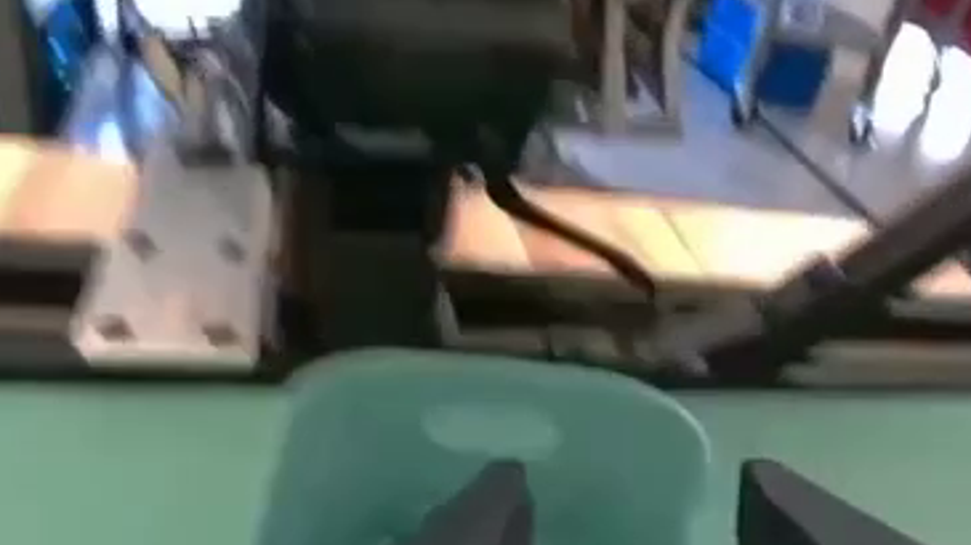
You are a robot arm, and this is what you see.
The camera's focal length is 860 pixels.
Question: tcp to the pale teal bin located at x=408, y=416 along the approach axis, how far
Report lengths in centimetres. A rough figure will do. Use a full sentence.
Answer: To be level with the pale teal bin located at x=408, y=416, the gripper must still advance 8 centimetres.

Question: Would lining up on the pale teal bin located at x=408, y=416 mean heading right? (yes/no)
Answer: no

